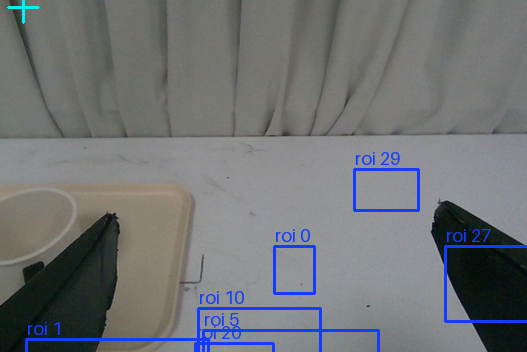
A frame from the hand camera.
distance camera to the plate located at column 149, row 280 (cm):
38.9
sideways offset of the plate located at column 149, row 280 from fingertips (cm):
left: 8.8
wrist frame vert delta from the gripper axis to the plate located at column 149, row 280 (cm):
down: 25.7
